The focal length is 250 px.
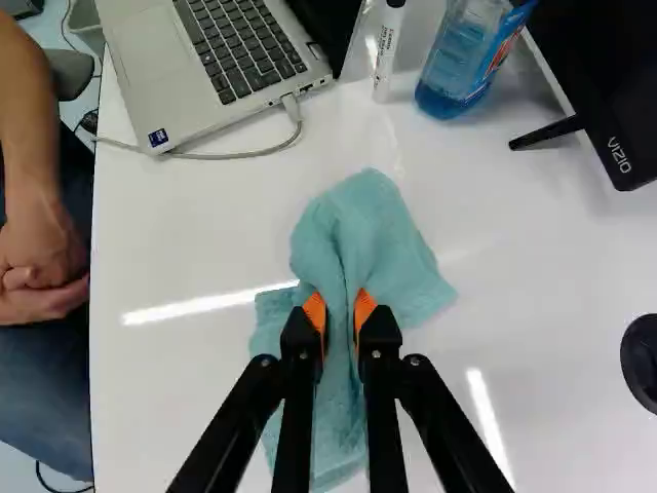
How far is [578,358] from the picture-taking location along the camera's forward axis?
0.684 ft

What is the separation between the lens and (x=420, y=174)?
0.255 metres

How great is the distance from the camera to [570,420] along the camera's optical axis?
196 mm

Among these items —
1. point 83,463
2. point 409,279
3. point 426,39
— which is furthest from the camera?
point 83,463

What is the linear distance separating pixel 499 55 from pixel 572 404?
30.5cm

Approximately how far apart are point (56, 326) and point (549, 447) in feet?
2.272

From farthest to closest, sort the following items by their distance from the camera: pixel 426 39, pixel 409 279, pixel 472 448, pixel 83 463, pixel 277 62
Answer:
pixel 83 463
pixel 426 39
pixel 277 62
pixel 409 279
pixel 472 448

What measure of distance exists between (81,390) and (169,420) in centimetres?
33.9

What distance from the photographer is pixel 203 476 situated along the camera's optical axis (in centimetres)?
7.8

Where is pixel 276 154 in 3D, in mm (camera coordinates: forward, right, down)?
(262, -65, -108)

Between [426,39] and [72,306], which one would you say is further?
[72,306]

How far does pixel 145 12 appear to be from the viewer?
11.79 inches

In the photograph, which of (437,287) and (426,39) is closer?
(437,287)

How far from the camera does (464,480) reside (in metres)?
0.080

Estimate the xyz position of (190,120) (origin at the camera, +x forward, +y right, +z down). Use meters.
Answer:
(0.258, -0.157, -0.144)

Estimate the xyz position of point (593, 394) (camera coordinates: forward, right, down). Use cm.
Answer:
(20.1, 21.9, 11.9)

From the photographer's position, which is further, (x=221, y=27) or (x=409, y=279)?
(x=221, y=27)

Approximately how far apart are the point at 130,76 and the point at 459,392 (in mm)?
473

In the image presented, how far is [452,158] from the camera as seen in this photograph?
26.0cm

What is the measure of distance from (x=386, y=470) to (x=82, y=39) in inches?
63.64

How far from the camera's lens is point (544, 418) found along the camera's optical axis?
0.646 feet

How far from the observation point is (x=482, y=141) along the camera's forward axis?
0.265 m

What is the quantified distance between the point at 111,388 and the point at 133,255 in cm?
11.8
